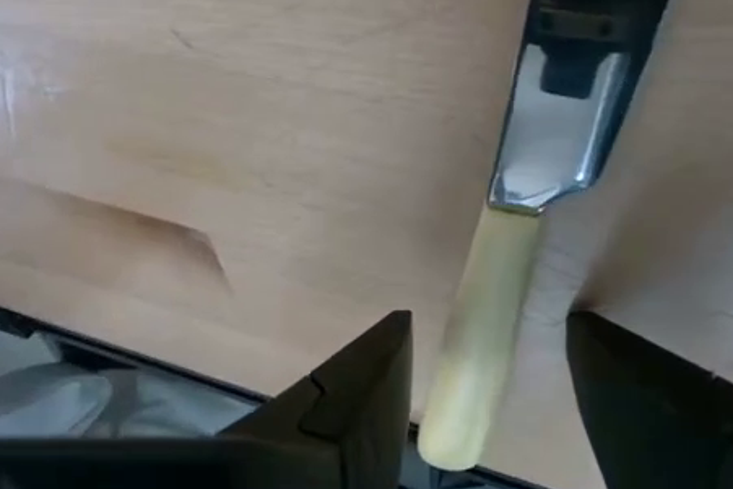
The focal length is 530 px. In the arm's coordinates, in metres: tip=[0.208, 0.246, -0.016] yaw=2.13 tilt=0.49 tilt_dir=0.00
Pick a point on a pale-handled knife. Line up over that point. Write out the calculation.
Pale-handled knife: at (477, 335)
Where the gripper would land: (488, 328)
Error right in the picture ≈ -0.002 m
Error up in the picture ≈ 0.008 m
Picture right, in the arm's axes = (cos(yaw), sin(yaw)) = (cos(2.13), sin(2.13)) = (-0.531, 0.848)
Picture up, in the arm's axes = (-sin(yaw), cos(yaw)) = (-0.848, -0.531)
Move = error right * picture right + error up * picture up = -0.002 * (-0.531, 0.848) + 0.008 * (-0.848, -0.531) = (-0.006, -0.006) m
Goal = tip + move = (0.208, 0.246) + (-0.006, -0.006) = (0.202, 0.240) m
Distance to move = sqrt((-0.006)^2 + (-0.006)^2) = 0.008 m
Lined up to begin with (within 0.02 m)? 0.008 < 0.02, so yes
